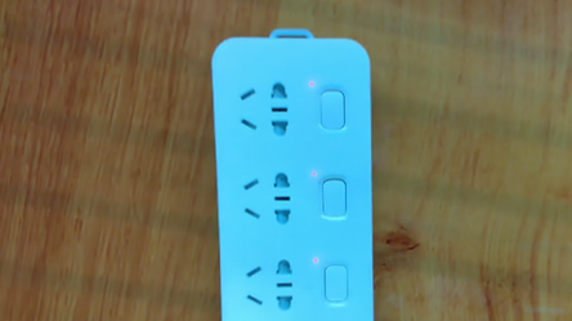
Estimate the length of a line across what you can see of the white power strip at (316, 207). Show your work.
True size ≈ 7.3 cm
Edges: (219, 211), (371, 206)
Apparent size = sqrt((371 - 219)^2 + (211 - 206)^2) = 152 px
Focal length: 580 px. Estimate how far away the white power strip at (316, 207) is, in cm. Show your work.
Depth = focal length * true size / apparent size = 580 * 7.3 / 152 = 27.9 cm
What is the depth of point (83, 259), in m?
0.305
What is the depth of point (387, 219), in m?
0.315
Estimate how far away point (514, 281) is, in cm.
32.4
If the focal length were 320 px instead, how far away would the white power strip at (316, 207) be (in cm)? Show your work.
Depth = focal length * true size / apparent size = 320 * 7.3 / 152 = 15.4 cm
